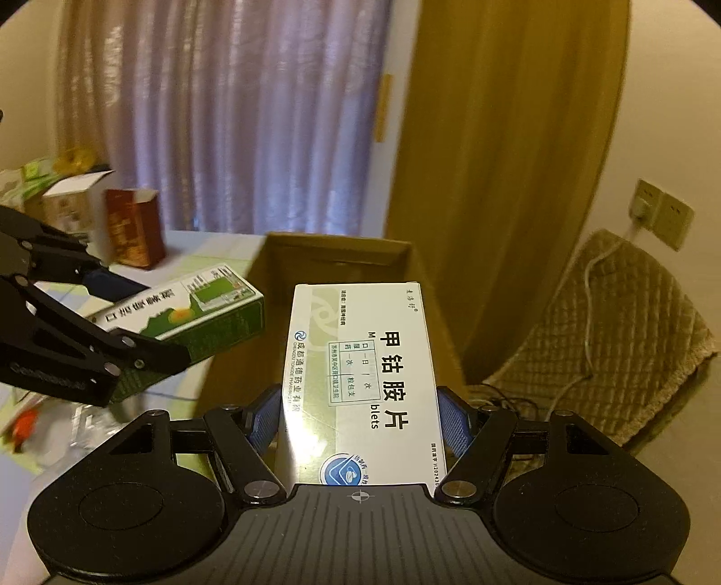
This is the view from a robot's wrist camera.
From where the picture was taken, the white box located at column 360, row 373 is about 0.14m away.
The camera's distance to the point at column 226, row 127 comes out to 1.28m.
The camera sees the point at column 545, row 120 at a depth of 0.56m.
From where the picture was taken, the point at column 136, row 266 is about 0.57m away.
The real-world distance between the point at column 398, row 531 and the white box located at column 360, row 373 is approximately 0.09m.
